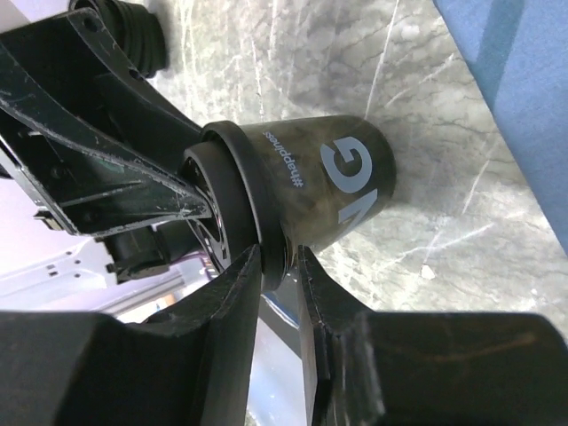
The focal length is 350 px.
[request] What distance is the blue cloth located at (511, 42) from the camera at in cm? Return JSON.
[reply] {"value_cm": 12.3}
[request] To center the gripper on the blue cloth, go left or right? Return JSON.
[reply] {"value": "right"}
